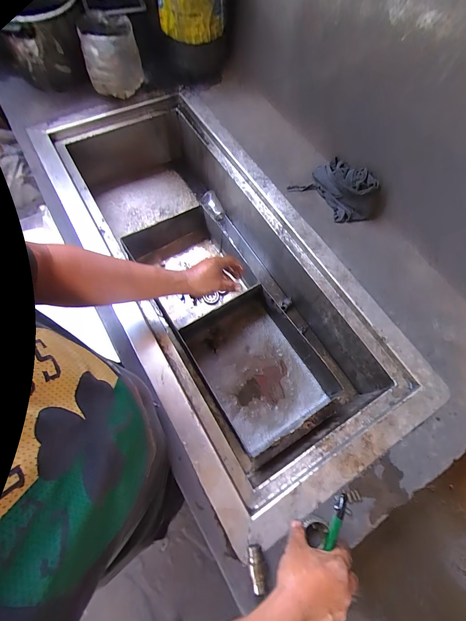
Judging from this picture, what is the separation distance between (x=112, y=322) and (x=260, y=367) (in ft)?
1.33

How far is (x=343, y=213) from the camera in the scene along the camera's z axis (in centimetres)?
77.5

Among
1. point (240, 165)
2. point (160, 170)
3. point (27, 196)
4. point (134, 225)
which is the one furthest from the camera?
point (27, 196)

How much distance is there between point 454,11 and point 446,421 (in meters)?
0.73

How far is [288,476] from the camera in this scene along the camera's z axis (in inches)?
22.17

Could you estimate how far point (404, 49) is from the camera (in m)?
0.57

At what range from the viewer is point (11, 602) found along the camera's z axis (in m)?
0.19

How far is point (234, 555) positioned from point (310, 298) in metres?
0.58

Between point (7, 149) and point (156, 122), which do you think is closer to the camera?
point (156, 122)

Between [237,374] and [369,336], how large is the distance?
1.145 feet

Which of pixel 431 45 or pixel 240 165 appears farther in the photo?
pixel 240 165

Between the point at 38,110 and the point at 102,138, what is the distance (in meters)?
0.19

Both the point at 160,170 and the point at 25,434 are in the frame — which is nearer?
the point at 25,434

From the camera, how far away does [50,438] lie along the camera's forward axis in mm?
261

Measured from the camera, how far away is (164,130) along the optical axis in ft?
3.32

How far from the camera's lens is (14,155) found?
1232 mm

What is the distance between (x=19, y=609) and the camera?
0.19 metres

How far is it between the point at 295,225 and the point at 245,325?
309 mm

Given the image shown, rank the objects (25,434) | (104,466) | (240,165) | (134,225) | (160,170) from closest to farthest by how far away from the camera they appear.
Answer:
(25,434)
(104,466)
(240,165)
(134,225)
(160,170)

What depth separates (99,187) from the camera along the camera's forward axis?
3.352 feet

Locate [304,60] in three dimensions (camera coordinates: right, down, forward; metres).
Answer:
(0.186, -0.649, 0.753)

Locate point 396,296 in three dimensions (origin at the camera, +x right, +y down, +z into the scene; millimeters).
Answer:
(390, -33, 693)

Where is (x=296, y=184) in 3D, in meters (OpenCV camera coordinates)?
(0.183, -0.360, 0.828)
